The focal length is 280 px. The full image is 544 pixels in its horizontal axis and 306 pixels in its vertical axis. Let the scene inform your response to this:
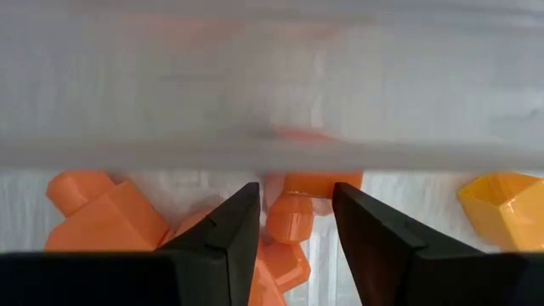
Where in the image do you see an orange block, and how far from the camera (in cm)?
(292, 216), 14.4 cm

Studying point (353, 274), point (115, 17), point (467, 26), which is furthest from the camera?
point (467, 26)

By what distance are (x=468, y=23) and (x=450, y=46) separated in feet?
0.060

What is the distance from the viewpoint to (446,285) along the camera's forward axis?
48 millimetres

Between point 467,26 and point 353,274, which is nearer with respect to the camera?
point 353,274

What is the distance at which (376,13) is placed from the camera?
0.555ft

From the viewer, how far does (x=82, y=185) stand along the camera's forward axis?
13.8 centimetres

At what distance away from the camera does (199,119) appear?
16.6 cm

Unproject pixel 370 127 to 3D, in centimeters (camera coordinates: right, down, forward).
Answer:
(6.3, -1.6, 17.8)

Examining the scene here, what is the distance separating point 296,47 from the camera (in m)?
0.167

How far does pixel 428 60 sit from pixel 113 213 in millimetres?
205

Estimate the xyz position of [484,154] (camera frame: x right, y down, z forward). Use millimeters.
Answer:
(146, 1, 188)

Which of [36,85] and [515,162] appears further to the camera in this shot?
[515,162]

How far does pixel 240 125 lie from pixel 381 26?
10.7 centimetres

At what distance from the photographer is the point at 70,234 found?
0.445ft

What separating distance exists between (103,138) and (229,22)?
101mm

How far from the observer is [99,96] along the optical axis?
6.24 inches

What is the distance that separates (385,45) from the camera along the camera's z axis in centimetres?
17.2
